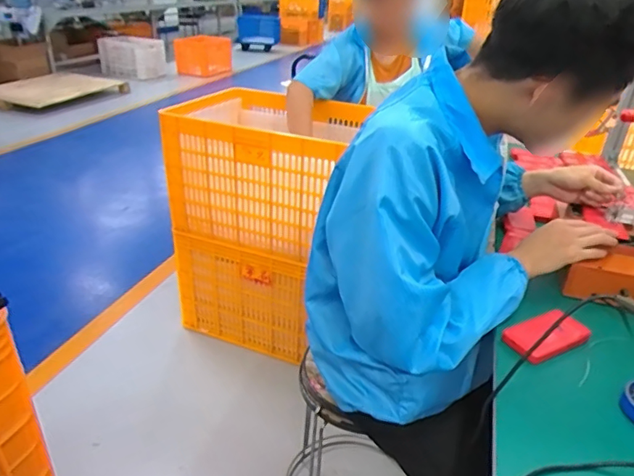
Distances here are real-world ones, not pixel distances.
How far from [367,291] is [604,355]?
1.147ft

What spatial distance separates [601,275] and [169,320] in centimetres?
140.4

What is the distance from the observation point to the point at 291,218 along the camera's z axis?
142.5 cm

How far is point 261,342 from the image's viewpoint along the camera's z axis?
1661 millimetres

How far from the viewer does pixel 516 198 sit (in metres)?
0.971

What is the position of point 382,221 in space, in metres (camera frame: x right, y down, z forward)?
(0.084, -0.021, 0.630)

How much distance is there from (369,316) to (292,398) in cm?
78.5

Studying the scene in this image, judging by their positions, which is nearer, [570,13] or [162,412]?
[570,13]

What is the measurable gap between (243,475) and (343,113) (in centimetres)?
115.9

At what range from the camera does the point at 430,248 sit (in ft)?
2.223

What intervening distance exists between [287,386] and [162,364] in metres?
0.420

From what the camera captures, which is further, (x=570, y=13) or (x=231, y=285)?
(x=231, y=285)

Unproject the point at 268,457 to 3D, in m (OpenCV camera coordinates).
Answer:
(-0.129, 0.585, 1.295)

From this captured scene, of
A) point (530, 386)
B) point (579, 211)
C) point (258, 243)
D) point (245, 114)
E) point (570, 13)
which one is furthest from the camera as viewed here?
point (245, 114)

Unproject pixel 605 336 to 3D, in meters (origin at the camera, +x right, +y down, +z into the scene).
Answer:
(0.431, 0.148, 0.727)

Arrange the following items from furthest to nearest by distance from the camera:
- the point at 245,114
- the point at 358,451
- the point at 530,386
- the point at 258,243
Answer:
the point at 245,114 → the point at 258,243 → the point at 358,451 → the point at 530,386

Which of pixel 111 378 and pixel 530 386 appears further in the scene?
pixel 111 378

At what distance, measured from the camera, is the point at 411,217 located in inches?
25.08

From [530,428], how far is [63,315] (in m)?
1.699

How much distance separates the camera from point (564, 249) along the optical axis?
2.547ft

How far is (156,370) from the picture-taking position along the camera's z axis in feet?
4.985

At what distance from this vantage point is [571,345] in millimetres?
683

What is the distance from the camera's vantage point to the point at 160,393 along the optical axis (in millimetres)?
1431
